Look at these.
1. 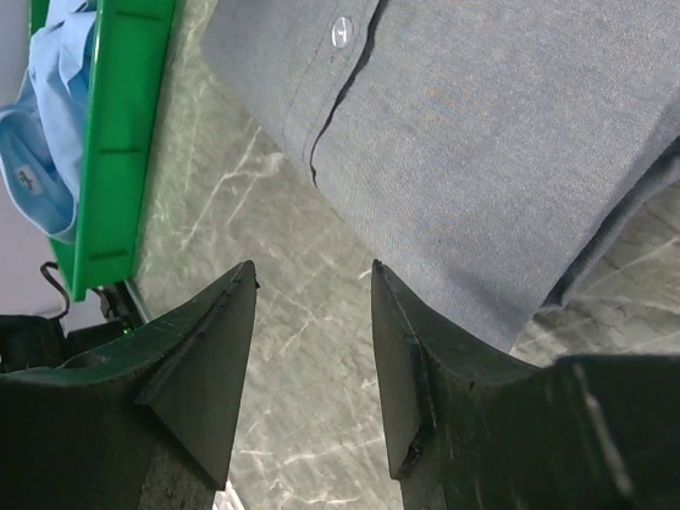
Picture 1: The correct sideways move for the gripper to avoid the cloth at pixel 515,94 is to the left.
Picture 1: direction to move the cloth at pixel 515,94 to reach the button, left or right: left
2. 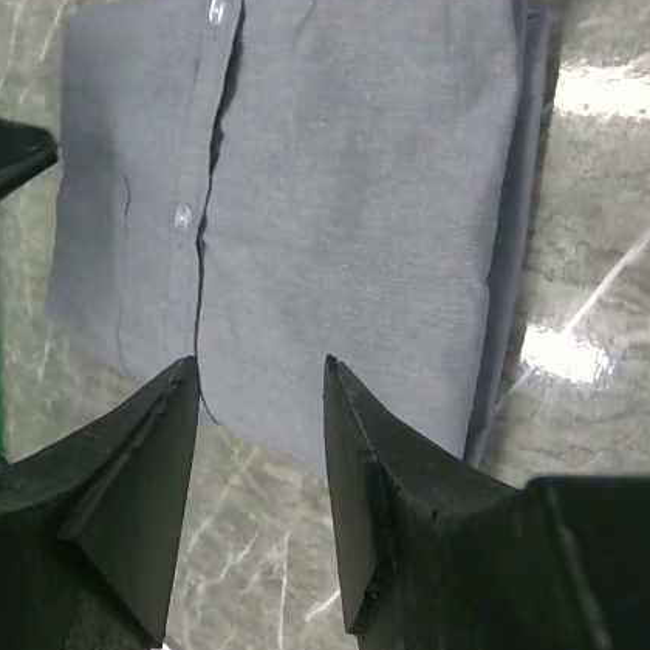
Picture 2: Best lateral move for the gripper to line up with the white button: left.
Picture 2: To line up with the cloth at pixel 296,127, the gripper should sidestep right.
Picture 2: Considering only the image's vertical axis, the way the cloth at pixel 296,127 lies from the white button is down.
